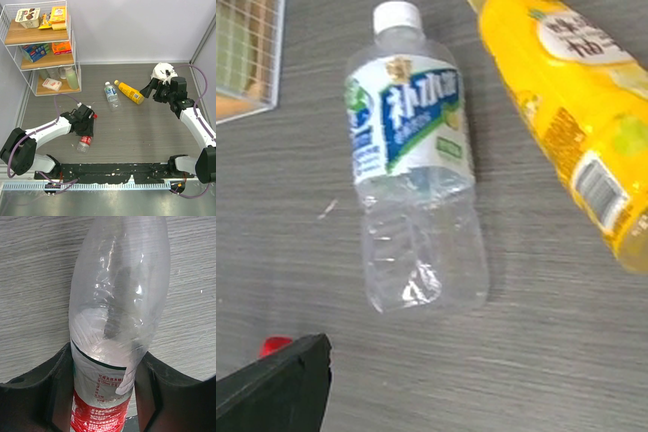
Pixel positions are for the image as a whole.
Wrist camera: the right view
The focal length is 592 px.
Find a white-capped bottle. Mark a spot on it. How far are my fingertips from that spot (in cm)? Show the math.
Where the fingertips would meet: at (497, 353), depth ≈ 14.9 cm
White-capped bottle: at (414, 178), depth ≈ 33.3 cm
Forward = object depth - fingertip depth = 33.3 - 14.9 = 18.4 cm
Right of the fingertips ≈ -5.1 cm
Down from the fingertips ≈ -7.7 cm
Total distance = √(forward² + right² + down²) = √(18.4² + (-5.1)² + (-7.7)²) = 20.6 cm
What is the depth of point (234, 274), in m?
0.523
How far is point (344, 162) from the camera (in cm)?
45.4
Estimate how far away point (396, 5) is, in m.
0.368
